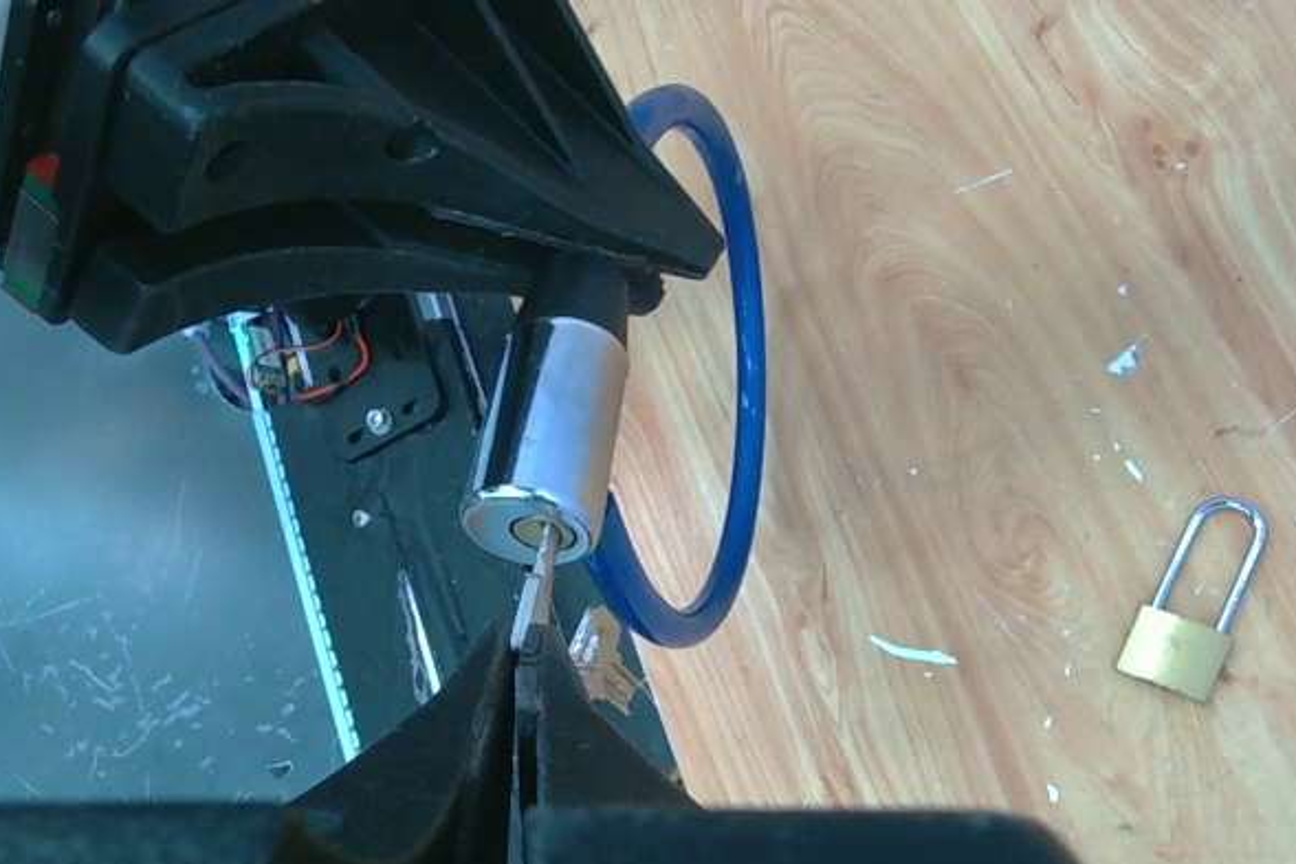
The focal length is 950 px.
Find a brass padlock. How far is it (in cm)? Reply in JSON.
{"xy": [1178, 647], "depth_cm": 33.3}
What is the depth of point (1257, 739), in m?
0.330
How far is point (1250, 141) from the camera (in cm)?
35.0
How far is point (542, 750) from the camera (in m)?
0.093
